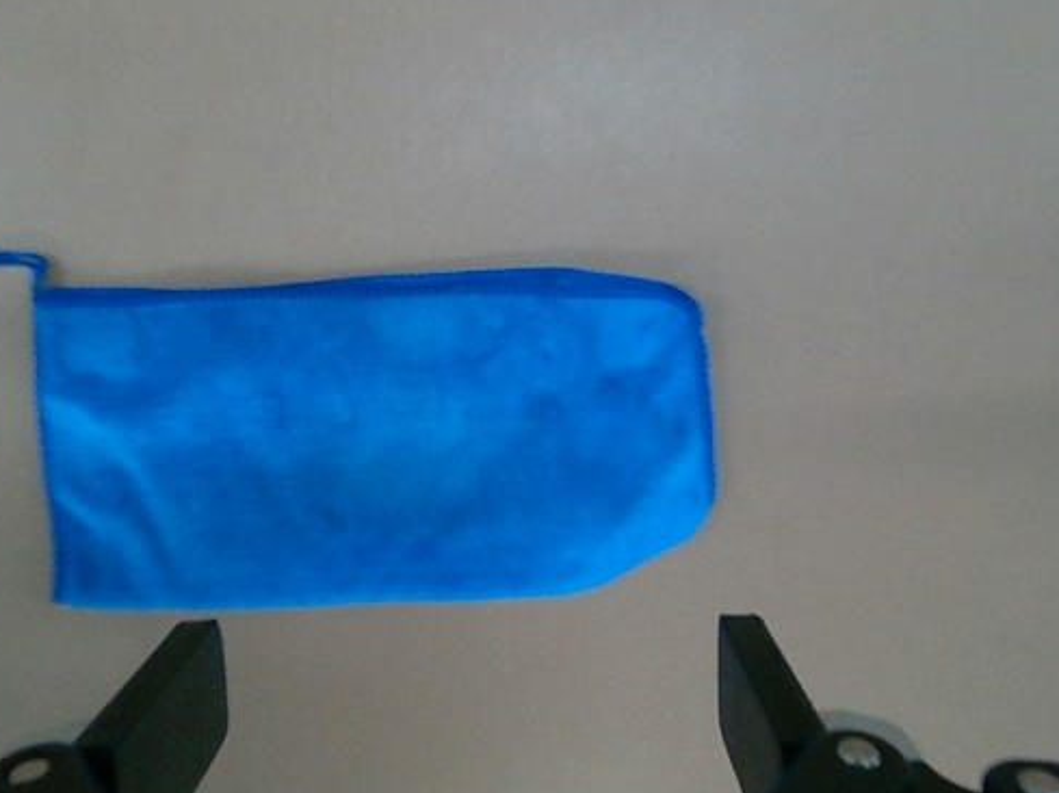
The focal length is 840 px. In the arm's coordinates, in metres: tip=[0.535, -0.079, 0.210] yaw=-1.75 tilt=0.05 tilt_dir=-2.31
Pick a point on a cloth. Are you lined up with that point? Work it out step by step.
Cloth: at (466, 434)
Where the gripper would land: (477, 397)
Offset right in the picture ~ -0.006 m
Offset up in the picture ~ -0.016 m
Picture right, in the arm's axes = (cos(yaw), sin(yaw)) = (cos(-1.75), sin(-1.75)) = (-0.178, -0.984)
Picture up, in the arm's axes = (-sin(yaw), cos(yaw)) = (0.984, -0.178)
Move = offset right * picture right + offset up * picture up = -0.006 * (-0.178, -0.984) + (-0.016) * (0.984, -0.178) = (-0.015, 0.009) m
Goal = tip + move = (0.535, -0.079) + (-0.015, 0.009) = (0.520, -0.070) m
Distance to move = sqrt((-0.015)**2 + 0.009**2) = 0.017 m
Lined up (within 0.02 m)? 0.017 < 0.02, so yes
